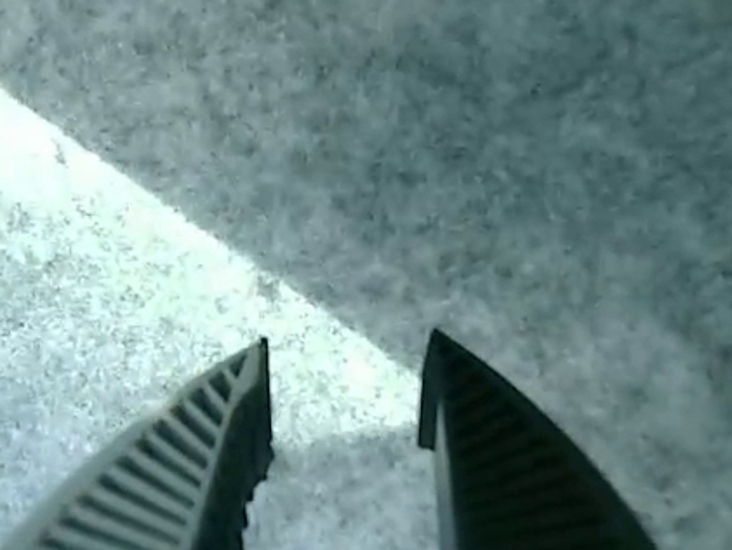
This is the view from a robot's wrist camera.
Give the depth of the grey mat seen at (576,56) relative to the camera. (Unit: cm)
Roughly 14.4 cm.
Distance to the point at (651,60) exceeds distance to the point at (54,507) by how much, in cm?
Roughly 5.1 cm.
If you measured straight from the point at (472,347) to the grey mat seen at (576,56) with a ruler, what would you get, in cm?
Roughly 5.9 cm.
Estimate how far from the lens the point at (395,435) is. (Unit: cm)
Roughly 16.4 cm.
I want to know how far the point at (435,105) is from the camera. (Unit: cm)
Roughly 15.0 cm.
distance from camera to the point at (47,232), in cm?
Roughly 16.7 cm.
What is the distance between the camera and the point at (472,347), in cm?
Roughly 15.8 cm.
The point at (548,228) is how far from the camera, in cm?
Roughly 15.1 cm.
